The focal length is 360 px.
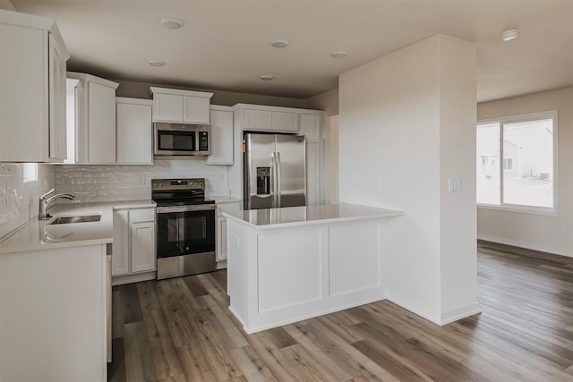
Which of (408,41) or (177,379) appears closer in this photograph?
(177,379)

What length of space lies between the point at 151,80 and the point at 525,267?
5.31 metres

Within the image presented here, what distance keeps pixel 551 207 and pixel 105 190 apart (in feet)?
20.7

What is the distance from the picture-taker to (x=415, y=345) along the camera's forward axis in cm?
258

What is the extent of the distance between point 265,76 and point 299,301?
8.86ft

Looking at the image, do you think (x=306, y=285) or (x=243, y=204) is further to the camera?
(x=243, y=204)

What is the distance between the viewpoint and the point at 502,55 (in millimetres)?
3539

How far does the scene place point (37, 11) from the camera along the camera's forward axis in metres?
2.51

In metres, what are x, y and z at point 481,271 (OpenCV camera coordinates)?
(2.39, 0.99, 4.38)

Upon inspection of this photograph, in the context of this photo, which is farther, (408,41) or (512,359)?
(408,41)

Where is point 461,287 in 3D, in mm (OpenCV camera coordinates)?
(1525, 842, 3109)

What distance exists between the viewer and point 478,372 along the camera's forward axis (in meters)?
2.24

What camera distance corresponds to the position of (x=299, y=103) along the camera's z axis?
5.91 m

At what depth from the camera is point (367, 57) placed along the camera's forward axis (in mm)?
3535

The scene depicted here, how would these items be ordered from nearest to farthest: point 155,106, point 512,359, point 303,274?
point 512,359 < point 303,274 < point 155,106

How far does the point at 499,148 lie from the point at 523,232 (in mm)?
1424

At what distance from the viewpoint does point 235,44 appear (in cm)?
321

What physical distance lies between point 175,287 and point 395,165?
2.64 meters

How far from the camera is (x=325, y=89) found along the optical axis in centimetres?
507

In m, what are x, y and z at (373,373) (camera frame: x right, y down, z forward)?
(0.55, 1.14, 2.23)

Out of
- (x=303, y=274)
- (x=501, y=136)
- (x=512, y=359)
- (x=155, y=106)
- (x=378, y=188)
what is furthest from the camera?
(x=501, y=136)

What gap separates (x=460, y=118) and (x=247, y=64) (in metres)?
2.19

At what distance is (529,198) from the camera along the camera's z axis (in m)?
5.65
